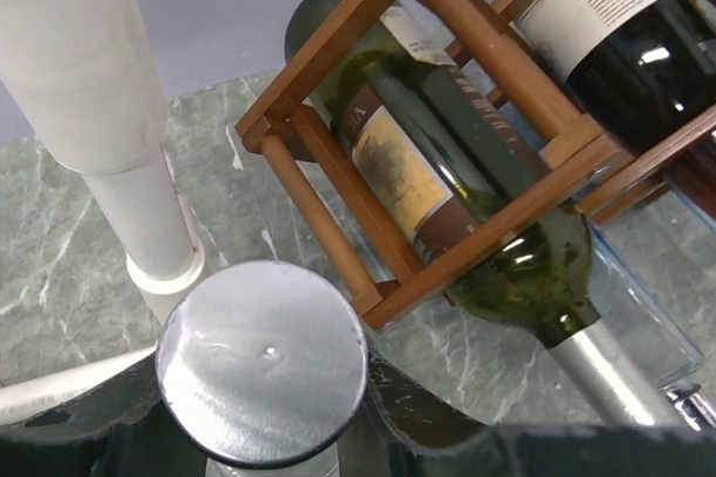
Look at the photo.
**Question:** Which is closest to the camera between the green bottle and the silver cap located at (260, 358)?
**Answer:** The silver cap.

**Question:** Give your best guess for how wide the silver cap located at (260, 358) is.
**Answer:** ~3.2 centimeters.

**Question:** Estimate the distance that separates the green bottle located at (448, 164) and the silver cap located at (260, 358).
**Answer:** ~18.8 centimeters.

